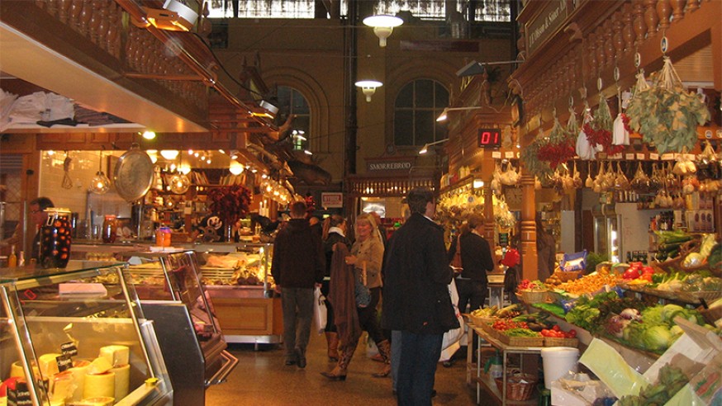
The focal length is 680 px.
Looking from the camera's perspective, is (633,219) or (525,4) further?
(633,219)

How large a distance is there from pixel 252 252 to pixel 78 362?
17.6 feet

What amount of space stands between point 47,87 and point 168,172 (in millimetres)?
7397

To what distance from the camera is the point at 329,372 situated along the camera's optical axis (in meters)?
7.05

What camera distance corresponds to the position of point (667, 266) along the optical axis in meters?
5.61

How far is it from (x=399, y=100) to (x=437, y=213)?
27.4 feet

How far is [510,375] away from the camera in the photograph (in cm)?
550

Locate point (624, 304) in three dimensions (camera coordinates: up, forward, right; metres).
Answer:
(-0.74, 4.96, 1.94)

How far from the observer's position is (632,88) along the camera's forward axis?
169 inches

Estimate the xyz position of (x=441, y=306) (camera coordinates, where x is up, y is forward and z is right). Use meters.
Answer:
(-0.72, 4.68, 0.56)

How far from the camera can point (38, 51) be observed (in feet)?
14.8

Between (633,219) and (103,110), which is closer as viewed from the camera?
(103,110)

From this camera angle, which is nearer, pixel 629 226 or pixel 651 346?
pixel 651 346

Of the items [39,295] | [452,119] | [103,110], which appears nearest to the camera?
[39,295]

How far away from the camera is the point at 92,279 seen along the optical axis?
394 centimetres

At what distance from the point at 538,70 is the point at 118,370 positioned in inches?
197

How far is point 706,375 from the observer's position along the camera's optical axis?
2721mm

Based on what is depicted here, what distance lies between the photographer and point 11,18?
3939 millimetres

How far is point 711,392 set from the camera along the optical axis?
2.61m

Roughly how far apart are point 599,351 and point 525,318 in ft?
8.56

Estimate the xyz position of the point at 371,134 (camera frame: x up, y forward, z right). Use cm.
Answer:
(219, 2148, 33)

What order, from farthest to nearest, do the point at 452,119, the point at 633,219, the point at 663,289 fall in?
the point at 452,119 > the point at 633,219 > the point at 663,289

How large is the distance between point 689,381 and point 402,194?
1684 centimetres
